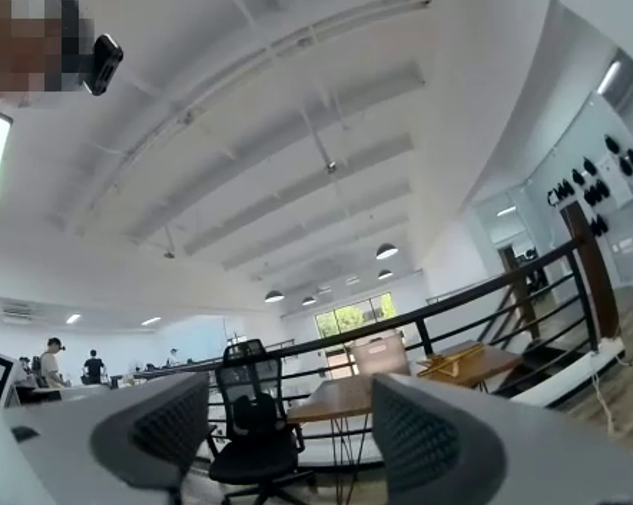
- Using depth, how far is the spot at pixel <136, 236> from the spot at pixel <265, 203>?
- approx. 2767 mm
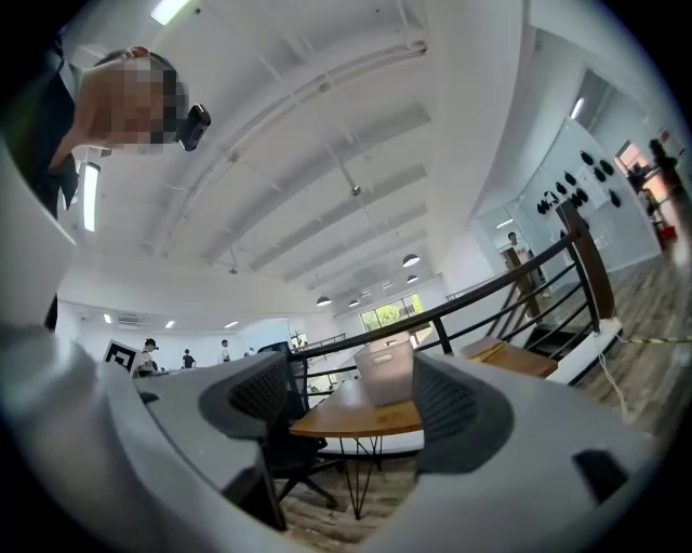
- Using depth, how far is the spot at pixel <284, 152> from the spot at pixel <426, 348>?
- approx. 3015 mm
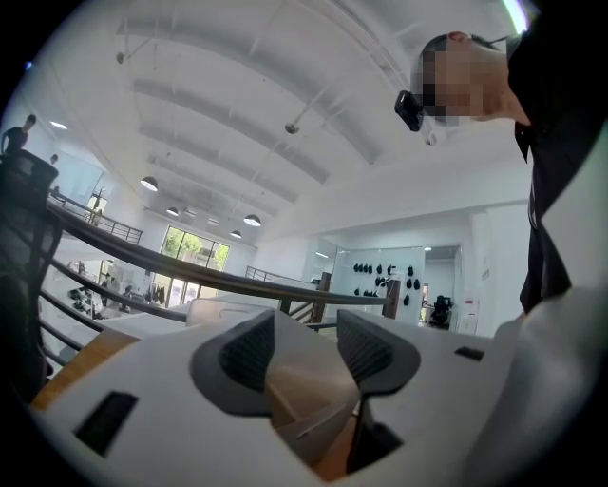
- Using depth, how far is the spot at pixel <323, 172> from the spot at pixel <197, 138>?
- approx. 3587 mm
